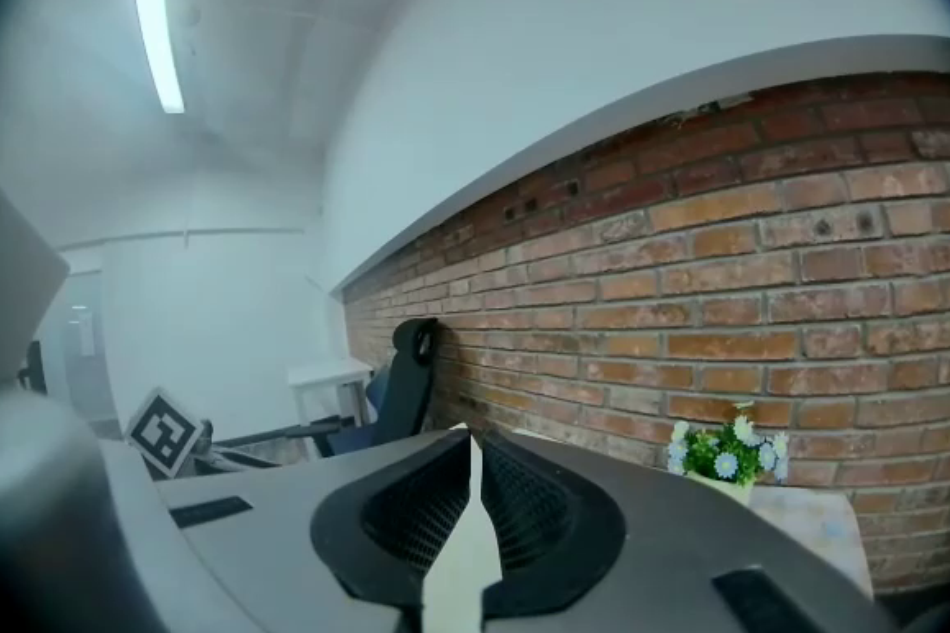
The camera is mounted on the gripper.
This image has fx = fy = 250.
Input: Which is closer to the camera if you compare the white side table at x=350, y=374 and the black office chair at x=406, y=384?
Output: the black office chair
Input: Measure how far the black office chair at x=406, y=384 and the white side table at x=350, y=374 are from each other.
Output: 101.5 centimeters
